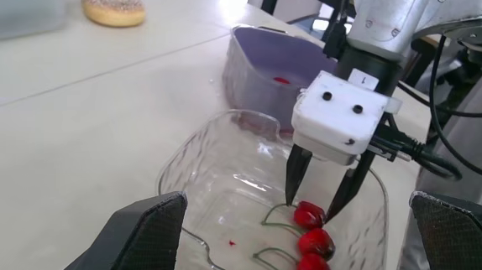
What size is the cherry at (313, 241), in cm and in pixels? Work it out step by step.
Physical size ≈ 2.9 cm
Edge pixels: (299, 239), (333, 246)
Apparent size = √((333 − 299)² + (246 − 239)²) = 35 px
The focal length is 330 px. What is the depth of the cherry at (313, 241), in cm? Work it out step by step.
Distance = focal length × physical size ÷ apparent size = 330 × 2.9 ÷ 35 = 27.3 cm
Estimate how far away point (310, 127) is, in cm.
18.1
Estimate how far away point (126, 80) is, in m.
0.39
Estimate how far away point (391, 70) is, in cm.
22.5
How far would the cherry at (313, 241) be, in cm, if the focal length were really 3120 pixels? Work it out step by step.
Distance = focal length × physical size ÷ apparent size = 3120 × 2.9 ÷ 35 = 258.5 cm
